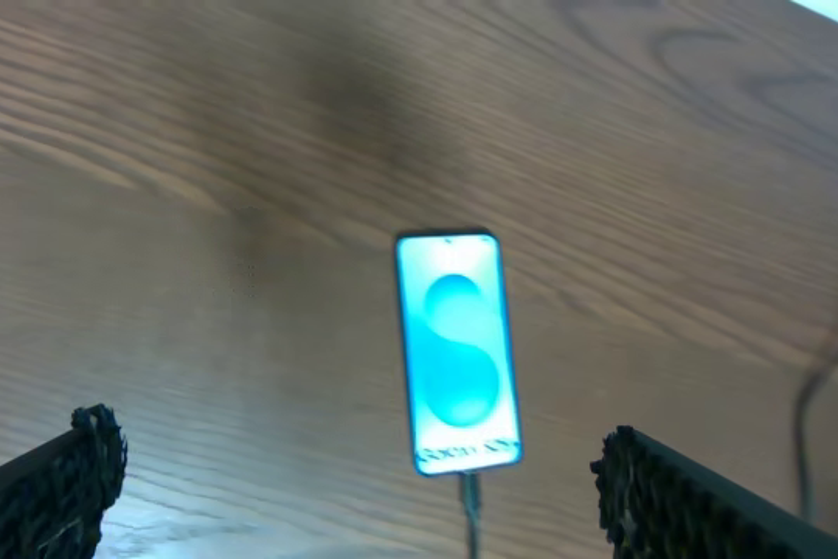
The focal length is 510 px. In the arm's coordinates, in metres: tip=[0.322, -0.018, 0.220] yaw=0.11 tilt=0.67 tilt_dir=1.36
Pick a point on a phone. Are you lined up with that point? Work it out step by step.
Phone: at (466, 424)
Going straight down, the gripper lands at: (268, 396)
Error right in the image ≈ 0.128 m
Error up in the image ≈ -0.018 m
Image right, in the arm's axes = (cos(yaw), sin(yaw)) = (cos(0.11), sin(0.11)) = (0.994, 0.110)
Image up, in the arm's axes = (-sin(yaw), cos(yaw)) = (-0.110, 0.994)
Move = error right * image right + error up * image up = 0.128 * (0.994, 0.110) + (-0.018) * (-0.110, 0.994) = (0.129, -0.004) m
New position = tip + move = (0.322, -0.018) + (0.129, -0.004) = (0.451, -0.022) m
Length of the move = sqrt(0.129^2 + (-0.004)^2) = 0.129 m
Lined up (within 0.02 m)? 0.129 >= 0.02, so no
